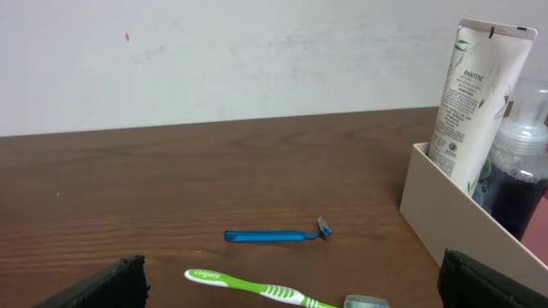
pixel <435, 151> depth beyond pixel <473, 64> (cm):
4.5
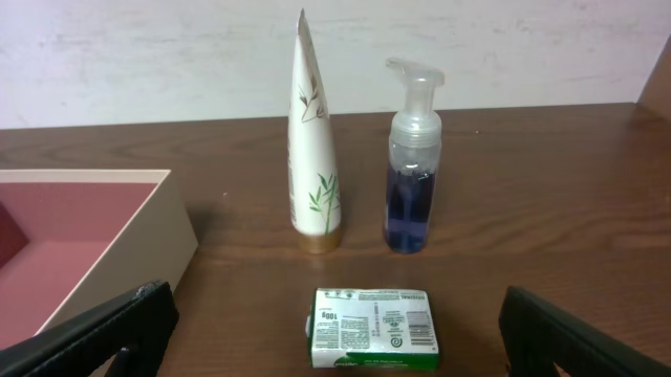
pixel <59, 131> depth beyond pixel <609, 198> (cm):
20.3
